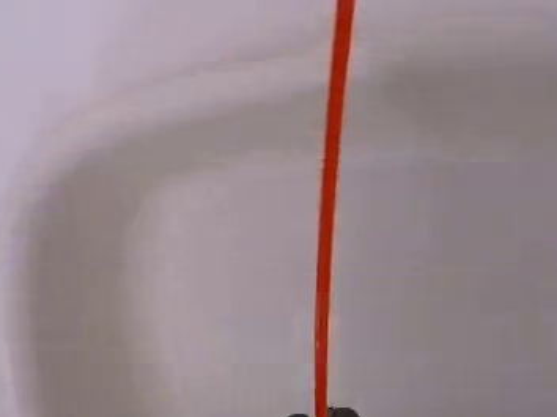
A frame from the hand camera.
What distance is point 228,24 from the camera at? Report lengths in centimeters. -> 18.9 centimeters
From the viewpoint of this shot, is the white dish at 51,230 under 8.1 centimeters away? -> nope
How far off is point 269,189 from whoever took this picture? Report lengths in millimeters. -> 186 millimeters
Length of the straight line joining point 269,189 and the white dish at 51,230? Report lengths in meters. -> 0.062 meters
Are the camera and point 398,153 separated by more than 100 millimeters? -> yep
